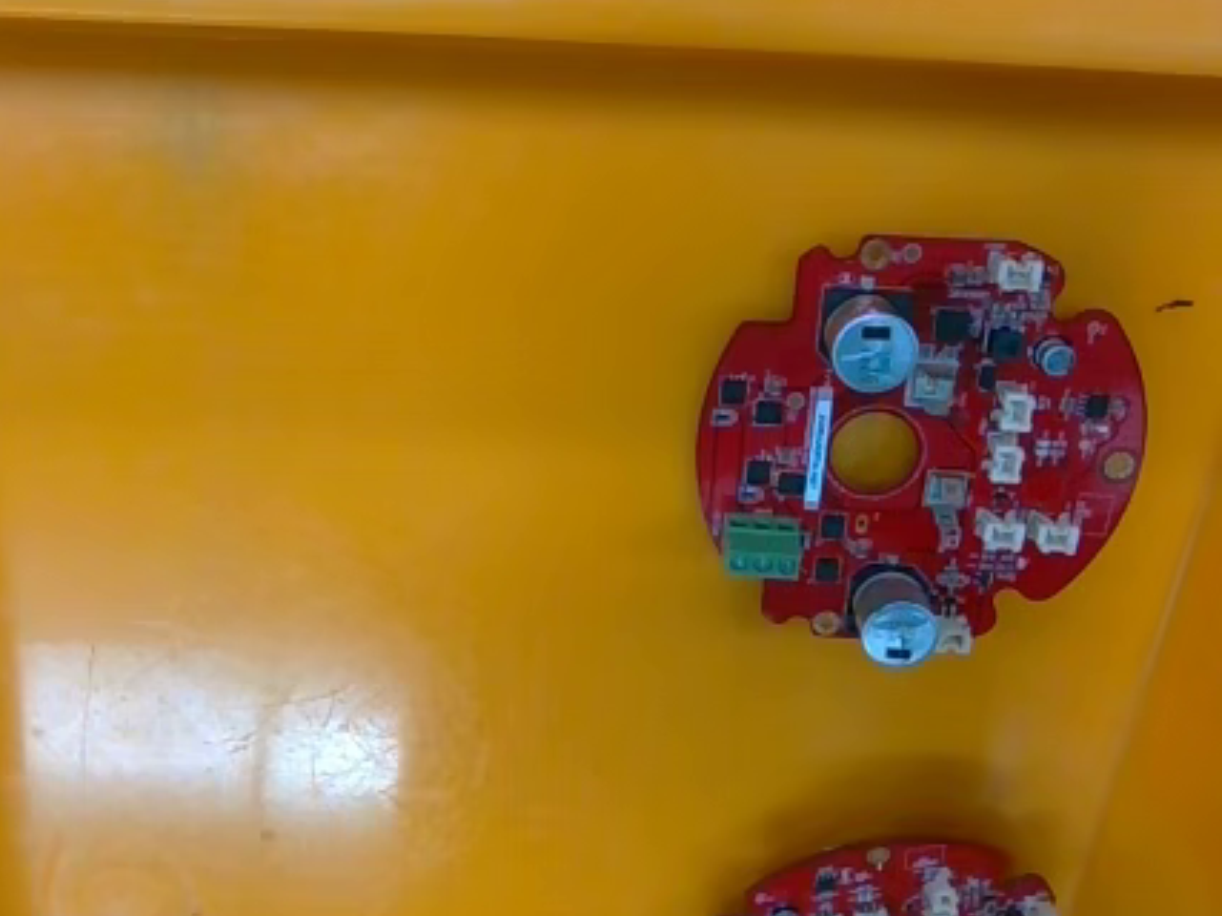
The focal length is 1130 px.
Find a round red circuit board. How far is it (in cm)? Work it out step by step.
Position in the image: (1023, 439)
Edge pixels: (696, 450), (1143, 450)
Size in the image = 1143 - 696 = 447 px
Real size ≈ 9.2 cm
Depth = focal length × real size / size in the image = 1130 × 9.2 / 447 = 23.3 cm
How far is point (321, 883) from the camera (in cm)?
29.2
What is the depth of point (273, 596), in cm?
25.8
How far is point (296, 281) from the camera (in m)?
0.23
